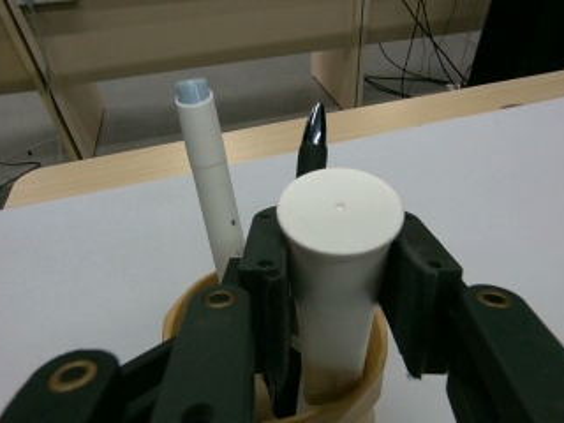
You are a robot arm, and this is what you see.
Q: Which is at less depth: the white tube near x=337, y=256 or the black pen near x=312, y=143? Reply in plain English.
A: The white tube.
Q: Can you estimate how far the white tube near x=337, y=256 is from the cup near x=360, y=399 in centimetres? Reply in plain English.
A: Close to 4.7 centimetres.
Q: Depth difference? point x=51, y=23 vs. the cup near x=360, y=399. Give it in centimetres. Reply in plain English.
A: My estimate is 122.0 centimetres.
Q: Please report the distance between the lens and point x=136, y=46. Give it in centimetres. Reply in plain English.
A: Approximately 142.4 centimetres.
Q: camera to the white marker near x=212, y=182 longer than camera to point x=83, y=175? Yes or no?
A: No.
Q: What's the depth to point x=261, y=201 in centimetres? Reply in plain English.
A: Depth: 30.7 centimetres.
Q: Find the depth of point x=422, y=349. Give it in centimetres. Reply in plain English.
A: That's 7.5 centimetres.
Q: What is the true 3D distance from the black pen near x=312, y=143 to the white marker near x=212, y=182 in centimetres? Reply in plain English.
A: Estimated: 3.9 centimetres.
